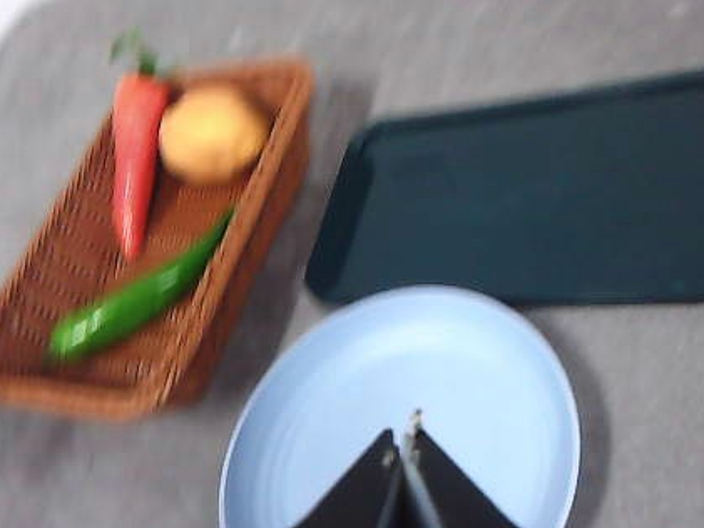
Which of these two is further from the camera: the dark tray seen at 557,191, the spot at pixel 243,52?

The spot at pixel 243,52

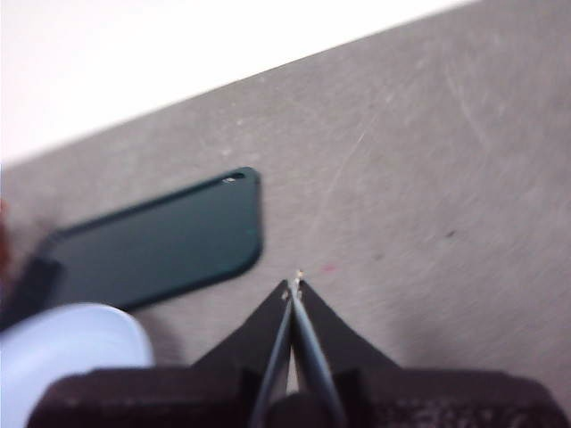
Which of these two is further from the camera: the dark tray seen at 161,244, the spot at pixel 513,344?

The dark tray seen at 161,244

